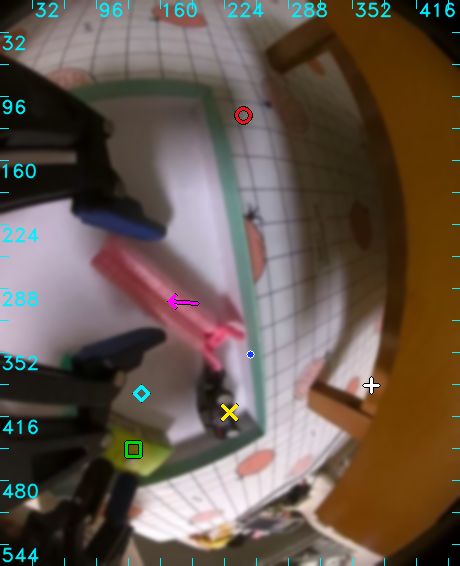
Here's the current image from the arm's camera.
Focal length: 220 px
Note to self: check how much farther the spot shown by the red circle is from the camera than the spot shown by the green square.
About 1.1 inches.

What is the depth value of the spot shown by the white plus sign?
About 6.1 inches.

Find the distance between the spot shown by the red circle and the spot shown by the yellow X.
About 9.5 inches.

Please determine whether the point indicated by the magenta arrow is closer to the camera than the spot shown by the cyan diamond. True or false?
True.

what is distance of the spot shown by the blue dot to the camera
About 6.2 inches.

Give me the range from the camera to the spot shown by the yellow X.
About 5.6 inches.

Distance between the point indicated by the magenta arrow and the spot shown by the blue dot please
About 3.0 inches.

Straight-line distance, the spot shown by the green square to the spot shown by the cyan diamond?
About 1.9 inches.

